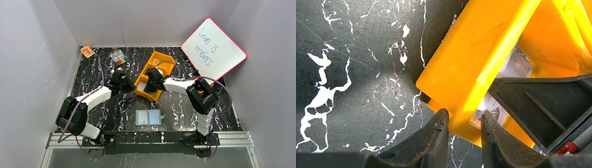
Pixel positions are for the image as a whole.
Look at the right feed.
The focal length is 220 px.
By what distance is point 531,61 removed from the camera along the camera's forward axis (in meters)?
0.24

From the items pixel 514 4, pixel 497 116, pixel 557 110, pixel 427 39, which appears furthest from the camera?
pixel 497 116

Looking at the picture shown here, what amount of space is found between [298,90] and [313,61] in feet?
0.07

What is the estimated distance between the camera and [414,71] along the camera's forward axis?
0.634ft

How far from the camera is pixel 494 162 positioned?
71 mm

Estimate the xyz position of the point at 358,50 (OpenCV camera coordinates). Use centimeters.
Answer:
(-6.1, -2.4, 16.6)

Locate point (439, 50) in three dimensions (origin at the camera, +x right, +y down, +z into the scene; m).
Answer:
(-0.003, -0.028, 0.188)

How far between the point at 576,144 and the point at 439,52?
12.7 centimetres

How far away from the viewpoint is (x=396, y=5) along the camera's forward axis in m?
0.17

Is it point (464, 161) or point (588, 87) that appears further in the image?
point (464, 161)

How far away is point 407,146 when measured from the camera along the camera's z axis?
86 mm

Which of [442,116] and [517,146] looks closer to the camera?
[517,146]

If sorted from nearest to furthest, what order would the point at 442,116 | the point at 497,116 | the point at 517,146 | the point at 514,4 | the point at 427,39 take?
the point at 517,146 < the point at 442,116 < the point at 514,4 < the point at 427,39 < the point at 497,116

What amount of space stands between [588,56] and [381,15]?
0.17m

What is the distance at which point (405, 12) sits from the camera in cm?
17.4

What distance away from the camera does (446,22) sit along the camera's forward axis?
0.19 metres

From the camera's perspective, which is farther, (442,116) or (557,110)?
(557,110)

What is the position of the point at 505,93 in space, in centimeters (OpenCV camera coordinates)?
(5.6, 0.8, 19.5)

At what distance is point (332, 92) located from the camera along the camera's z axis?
0.545 ft

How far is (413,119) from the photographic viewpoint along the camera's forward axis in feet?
0.68

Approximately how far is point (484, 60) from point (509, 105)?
0.07 meters

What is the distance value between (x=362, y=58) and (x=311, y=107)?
0.156ft

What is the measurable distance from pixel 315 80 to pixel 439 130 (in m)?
0.10
